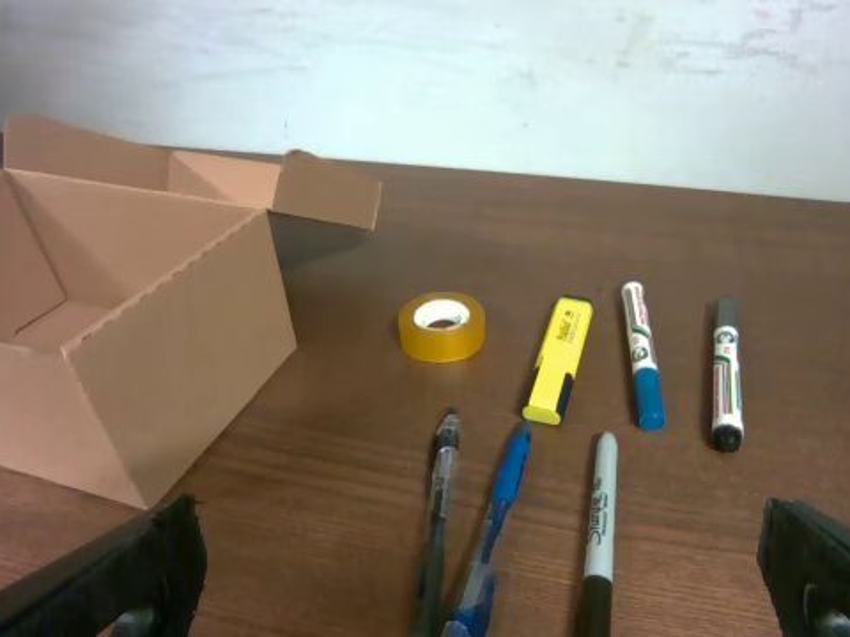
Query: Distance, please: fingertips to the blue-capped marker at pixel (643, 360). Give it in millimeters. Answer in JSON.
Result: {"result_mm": 272}
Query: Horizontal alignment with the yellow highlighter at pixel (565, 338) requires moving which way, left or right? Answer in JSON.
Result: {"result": "right"}
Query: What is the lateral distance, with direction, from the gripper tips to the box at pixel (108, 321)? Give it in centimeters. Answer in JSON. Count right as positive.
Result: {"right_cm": -15.4}
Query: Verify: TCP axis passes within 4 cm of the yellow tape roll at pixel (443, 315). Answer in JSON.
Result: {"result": false}
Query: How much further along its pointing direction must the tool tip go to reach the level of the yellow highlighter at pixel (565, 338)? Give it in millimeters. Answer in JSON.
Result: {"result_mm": 257}
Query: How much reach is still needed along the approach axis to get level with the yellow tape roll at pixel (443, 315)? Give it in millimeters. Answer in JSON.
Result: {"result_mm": 277}
